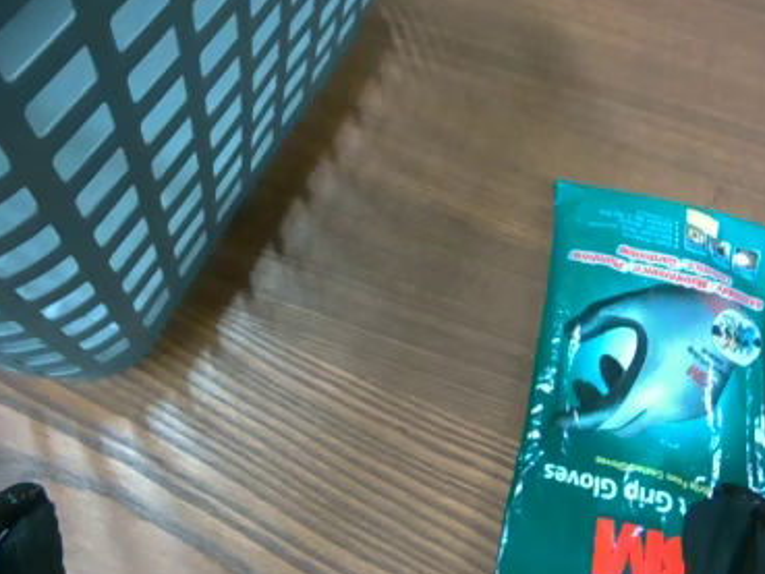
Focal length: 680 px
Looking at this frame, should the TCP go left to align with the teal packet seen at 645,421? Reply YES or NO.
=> NO.
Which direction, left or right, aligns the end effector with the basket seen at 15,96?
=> left
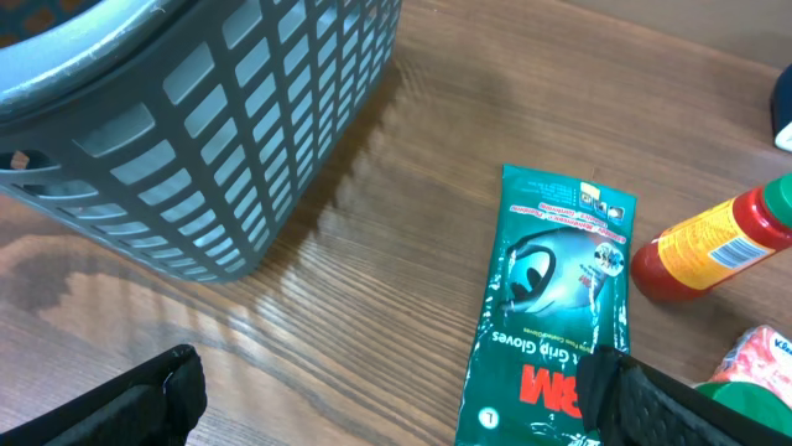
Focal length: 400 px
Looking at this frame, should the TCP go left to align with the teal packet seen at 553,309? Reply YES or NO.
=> NO.
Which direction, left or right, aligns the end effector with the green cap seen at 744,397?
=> right
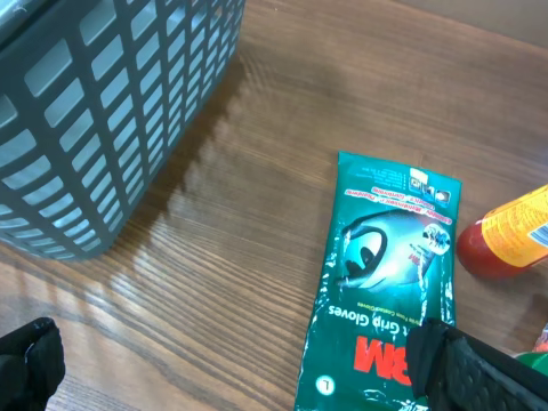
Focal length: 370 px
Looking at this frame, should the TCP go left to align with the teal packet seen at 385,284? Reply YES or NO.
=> NO.
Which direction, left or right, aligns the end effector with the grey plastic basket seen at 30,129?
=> left
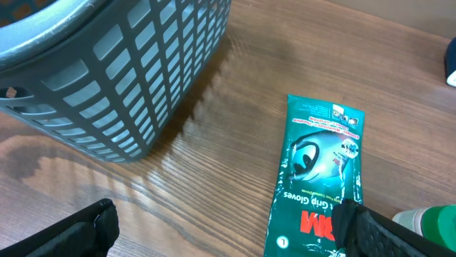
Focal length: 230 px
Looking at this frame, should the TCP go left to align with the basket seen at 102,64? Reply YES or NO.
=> YES.
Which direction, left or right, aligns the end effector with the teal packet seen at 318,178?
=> right
